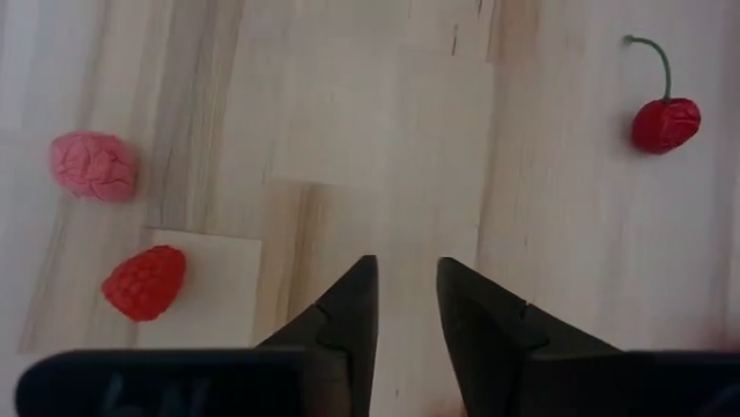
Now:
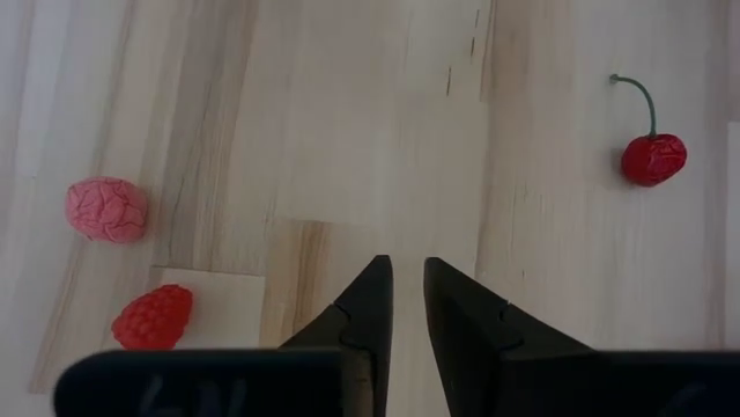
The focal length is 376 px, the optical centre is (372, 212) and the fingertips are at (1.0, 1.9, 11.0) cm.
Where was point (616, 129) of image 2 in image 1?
[628, 91]
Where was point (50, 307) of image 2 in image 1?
[37, 266]
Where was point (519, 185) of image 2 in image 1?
[525, 152]
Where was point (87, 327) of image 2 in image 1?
[76, 286]
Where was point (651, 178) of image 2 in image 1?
[663, 145]
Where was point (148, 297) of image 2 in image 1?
[139, 257]
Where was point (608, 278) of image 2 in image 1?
[613, 249]
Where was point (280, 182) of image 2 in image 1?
[277, 141]
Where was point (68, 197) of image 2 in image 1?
[52, 151]
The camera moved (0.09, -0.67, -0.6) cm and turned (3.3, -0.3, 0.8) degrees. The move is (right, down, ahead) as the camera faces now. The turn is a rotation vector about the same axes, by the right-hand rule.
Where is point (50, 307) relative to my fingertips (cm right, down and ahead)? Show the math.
Same point in image 1: (37, 266)
Lens distortion: small, but the point shifts too little to triangulate reliably
Depth by eye ≈ 14.3 cm
Right of the camera ≈ -12.4 cm
Down from the camera ≈ 3.7 cm
Offset = (right, down, depth) − fingertips = (-12.4, 3.7, 14.3) − (1.0, 1.9, 11.0) = (-13.4, 1.8, 3.3) cm
Between the fingers? no
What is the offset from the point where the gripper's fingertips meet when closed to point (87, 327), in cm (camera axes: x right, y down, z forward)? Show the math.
Same point in image 1: (76, 286)
Lens distortion: small
With the camera's turn undone = (76, 286) rotated by (-3.3, 0.3, -0.8) degrees = (76, 313)
Disparity in y = 313 − 327 = -14 px
Pixels from centre = 313 − 212 = 101 px
Depth = (focal length × move down − pixels from centre × move ahead) / disparity = (376 × (-0.67) − 101 × (-0.6)) / (-14) = (-251.92 − (-60.6)) / (-14) = -191.32 / (-14) = 13.7 cm
Right of the camera ≈ -10.6 cm
Down from the camera ≈ 4.2 cm
Offset = (right, down, depth) − fingertips = (-10.6, 4.2, 13.7) − (1.0, 1.9, 11.0) = (-11.6, 2.3, 2.7) cm
Between the fingers? no
